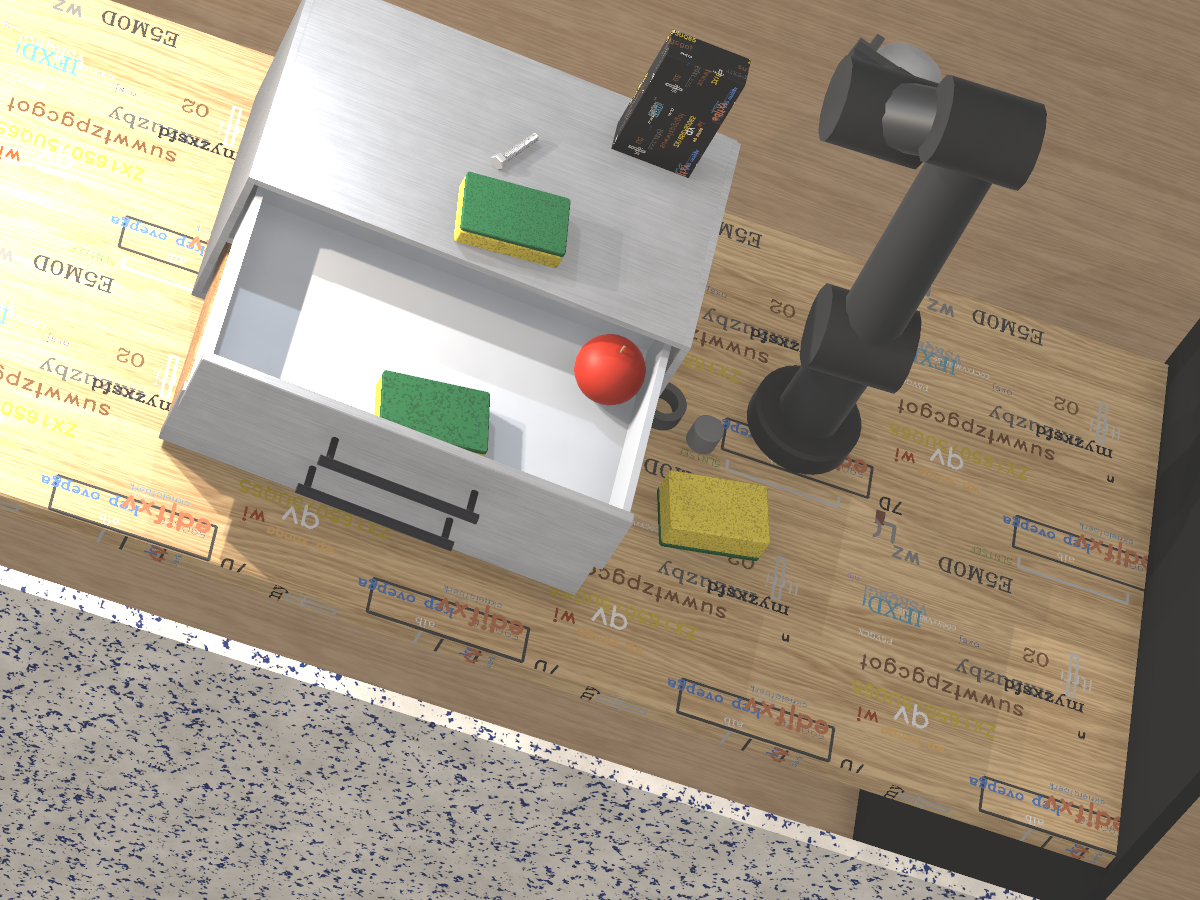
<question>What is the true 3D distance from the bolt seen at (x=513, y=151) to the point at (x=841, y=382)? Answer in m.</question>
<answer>0.4</answer>
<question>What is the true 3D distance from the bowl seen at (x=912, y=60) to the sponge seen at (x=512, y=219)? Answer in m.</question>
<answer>0.5</answer>
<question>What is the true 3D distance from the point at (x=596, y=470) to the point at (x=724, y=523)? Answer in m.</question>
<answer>0.2</answer>
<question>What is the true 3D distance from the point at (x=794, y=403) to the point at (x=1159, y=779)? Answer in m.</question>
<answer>0.6</answer>
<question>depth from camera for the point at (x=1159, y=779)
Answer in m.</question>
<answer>5.2</answer>
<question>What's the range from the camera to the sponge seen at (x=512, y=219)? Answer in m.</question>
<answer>5.1</answer>
